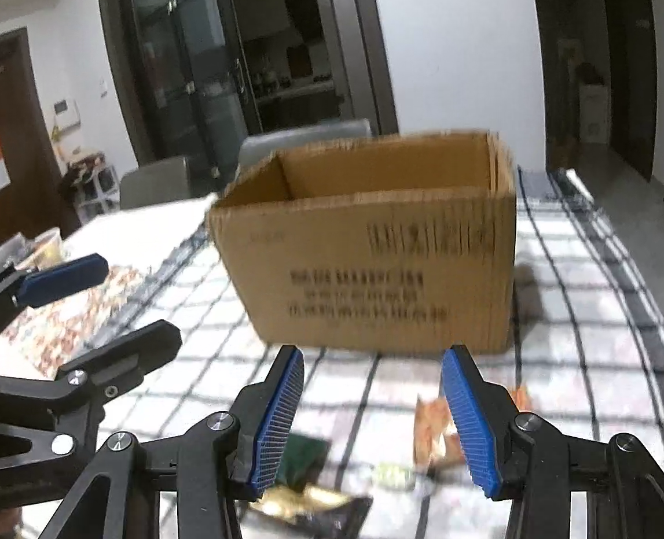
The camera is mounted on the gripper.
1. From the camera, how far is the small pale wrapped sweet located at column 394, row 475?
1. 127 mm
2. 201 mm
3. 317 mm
2. 201 mm
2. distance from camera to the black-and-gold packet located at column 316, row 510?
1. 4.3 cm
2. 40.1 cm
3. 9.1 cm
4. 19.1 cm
4. 19.1 cm
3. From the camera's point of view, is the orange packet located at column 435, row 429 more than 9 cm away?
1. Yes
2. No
1. Yes
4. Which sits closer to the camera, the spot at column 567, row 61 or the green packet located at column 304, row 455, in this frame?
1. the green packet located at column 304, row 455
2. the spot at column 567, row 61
1. the green packet located at column 304, row 455
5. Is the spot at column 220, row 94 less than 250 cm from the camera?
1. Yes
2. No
1. Yes
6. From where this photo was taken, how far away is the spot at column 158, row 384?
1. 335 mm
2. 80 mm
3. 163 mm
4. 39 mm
1. 335 mm
